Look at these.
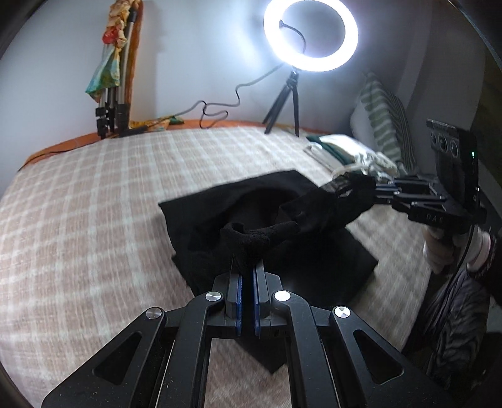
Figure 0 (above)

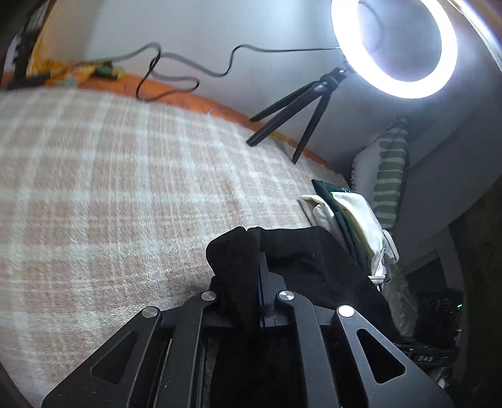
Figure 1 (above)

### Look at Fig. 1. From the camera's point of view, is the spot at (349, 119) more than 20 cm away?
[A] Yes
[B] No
[A] Yes

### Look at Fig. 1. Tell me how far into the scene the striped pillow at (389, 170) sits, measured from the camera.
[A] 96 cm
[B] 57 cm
[B] 57 cm

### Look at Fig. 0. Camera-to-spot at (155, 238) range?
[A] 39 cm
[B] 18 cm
[B] 18 cm

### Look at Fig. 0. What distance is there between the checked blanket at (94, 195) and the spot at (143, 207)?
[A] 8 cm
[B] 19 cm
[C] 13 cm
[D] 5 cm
[A] 8 cm

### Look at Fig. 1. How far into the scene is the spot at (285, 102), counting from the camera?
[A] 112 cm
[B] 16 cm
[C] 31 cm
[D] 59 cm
[C] 31 cm

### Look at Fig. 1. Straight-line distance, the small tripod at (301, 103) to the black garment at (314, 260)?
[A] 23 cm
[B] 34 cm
[A] 23 cm

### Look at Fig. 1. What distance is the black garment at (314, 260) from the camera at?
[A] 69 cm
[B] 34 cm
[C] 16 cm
[C] 16 cm

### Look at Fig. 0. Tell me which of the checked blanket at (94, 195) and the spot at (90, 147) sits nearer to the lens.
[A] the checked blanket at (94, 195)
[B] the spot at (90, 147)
[A] the checked blanket at (94, 195)

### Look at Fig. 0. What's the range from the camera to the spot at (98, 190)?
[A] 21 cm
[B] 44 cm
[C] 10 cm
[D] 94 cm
[A] 21 cm

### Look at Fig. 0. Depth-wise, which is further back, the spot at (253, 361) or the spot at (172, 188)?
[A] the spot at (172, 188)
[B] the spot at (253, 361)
[A] the spot at (172, 188)

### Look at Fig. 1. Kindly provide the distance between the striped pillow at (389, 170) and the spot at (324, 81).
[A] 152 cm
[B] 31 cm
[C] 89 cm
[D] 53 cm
[D] 53 cm

